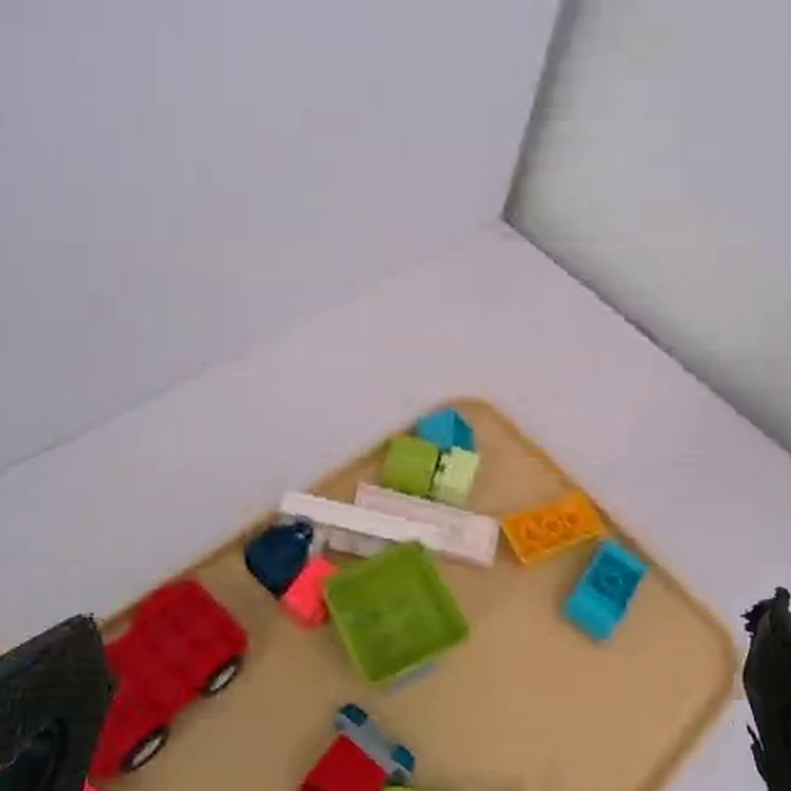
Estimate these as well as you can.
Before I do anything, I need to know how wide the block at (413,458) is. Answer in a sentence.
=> The width across the block at (413,458) works out to 3.2 centimeters.
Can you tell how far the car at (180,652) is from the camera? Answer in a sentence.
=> The car at (180,652) sits 34.6 centimeters from the camera.
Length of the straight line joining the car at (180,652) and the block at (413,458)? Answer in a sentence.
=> The distance separating the car at (180,652) and the block at (413,458) is roughly 18.0 centimeters.
